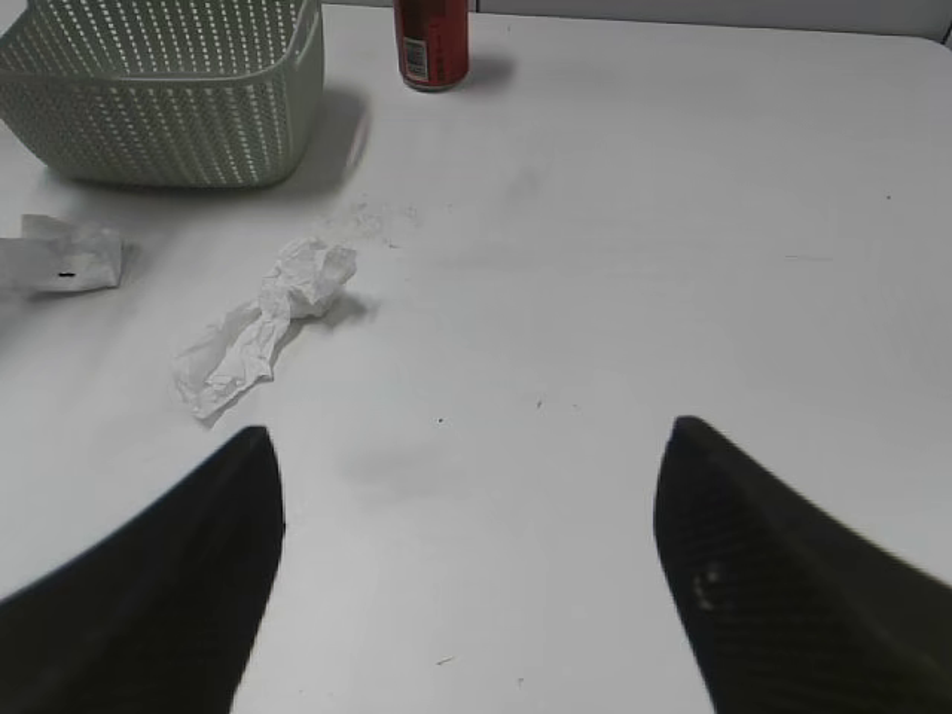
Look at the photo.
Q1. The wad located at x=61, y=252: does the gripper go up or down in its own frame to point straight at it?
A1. down

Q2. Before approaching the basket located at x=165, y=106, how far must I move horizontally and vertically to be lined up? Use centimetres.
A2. left: 16.8 / up: 1.6

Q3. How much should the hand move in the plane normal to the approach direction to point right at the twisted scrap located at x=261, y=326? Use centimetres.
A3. left: 11.4 / down: 9.6

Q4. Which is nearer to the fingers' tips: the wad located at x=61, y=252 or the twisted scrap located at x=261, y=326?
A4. twisted scrap

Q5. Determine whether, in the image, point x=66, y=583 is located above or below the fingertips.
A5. below

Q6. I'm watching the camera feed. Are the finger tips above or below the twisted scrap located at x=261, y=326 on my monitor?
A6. below

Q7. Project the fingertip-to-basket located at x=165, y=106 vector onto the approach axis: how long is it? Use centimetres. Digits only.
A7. 33.9

